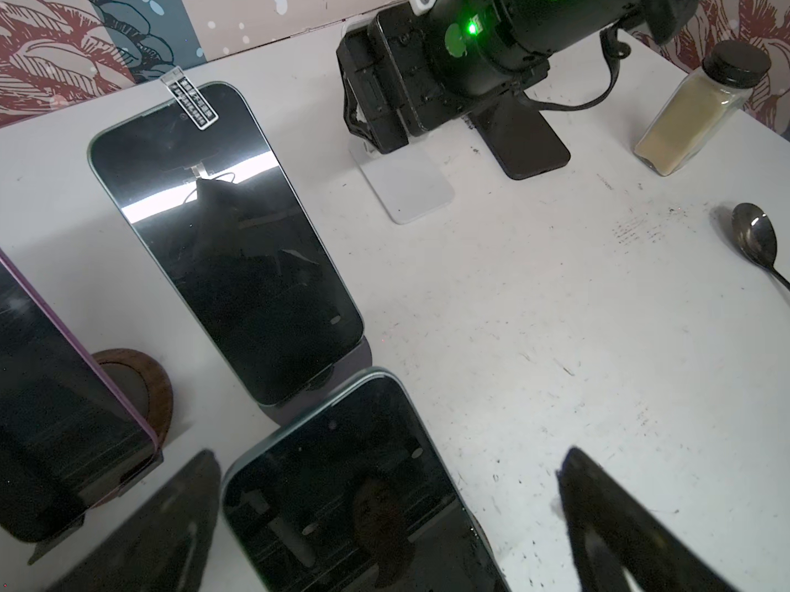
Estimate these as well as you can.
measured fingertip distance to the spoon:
41 centimeters
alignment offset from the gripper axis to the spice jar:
27 centimeters to the right / 5 centimeters up
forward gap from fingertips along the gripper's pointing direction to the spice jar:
28 centimeters
